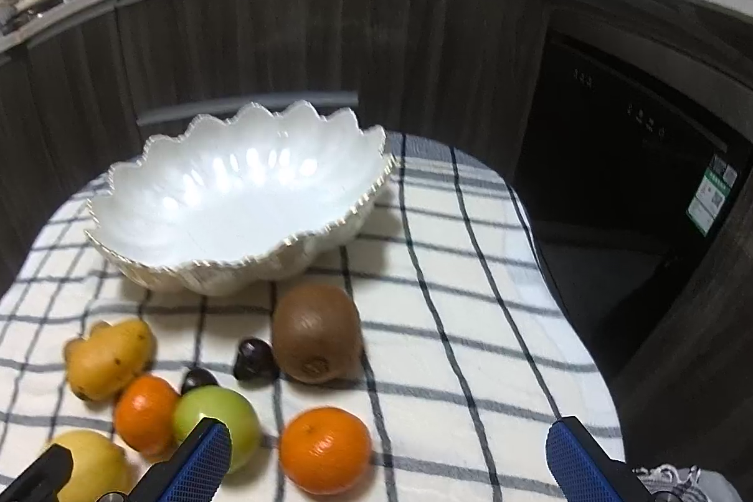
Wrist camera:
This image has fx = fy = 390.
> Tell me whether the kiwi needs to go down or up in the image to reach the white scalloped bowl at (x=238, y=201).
Up
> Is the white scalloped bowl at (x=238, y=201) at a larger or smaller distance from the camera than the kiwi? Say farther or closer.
Farther
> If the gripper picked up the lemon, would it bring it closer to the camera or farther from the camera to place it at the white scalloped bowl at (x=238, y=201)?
Farther
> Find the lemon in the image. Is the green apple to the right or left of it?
Right
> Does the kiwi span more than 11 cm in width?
No
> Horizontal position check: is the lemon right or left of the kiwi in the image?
Left
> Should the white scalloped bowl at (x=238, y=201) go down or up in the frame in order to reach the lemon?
Down
